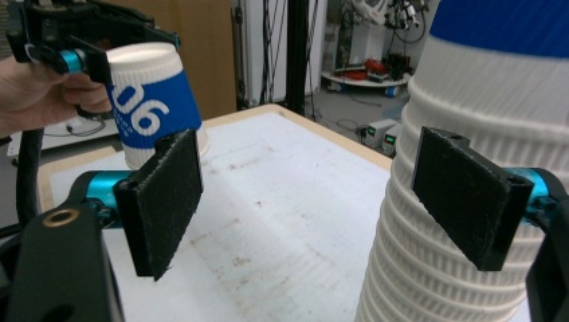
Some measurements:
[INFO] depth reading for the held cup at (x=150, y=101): 21.9 centimeters.
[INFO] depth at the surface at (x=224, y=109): 223.6 centimeters.
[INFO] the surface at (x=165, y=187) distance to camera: 8.0 centimeters.
